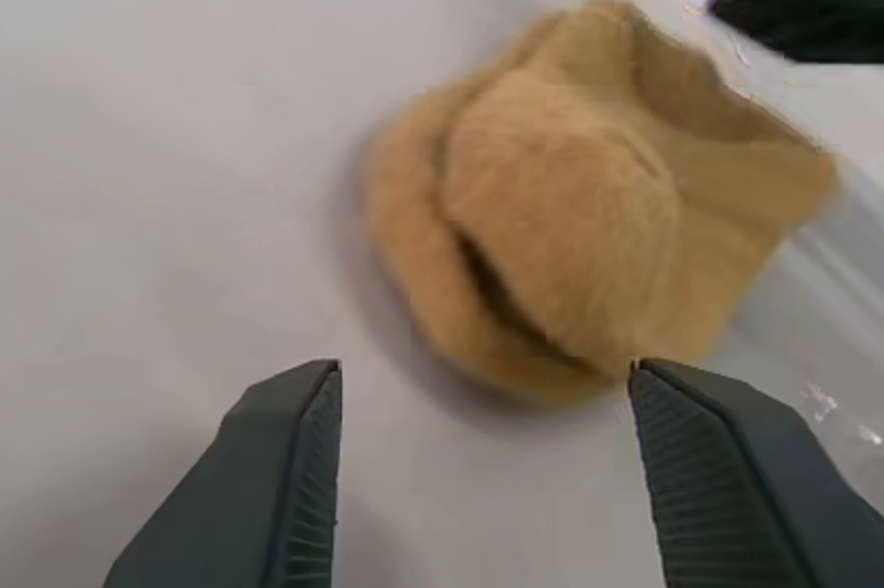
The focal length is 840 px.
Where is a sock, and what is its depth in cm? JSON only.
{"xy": [581, 209], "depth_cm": 14.3}
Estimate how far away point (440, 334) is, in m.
0.151
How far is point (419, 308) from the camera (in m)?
0.148
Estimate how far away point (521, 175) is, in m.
0.147
